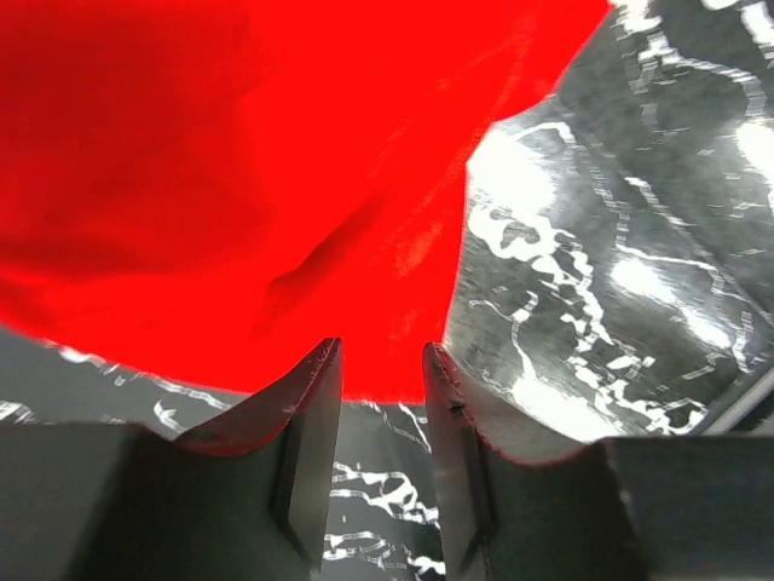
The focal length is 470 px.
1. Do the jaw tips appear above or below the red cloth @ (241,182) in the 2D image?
below
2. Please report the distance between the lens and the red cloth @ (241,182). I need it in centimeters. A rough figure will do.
19 centimetres
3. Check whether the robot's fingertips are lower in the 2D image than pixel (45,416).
no
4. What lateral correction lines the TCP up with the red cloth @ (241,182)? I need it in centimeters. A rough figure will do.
left 6 centimetres
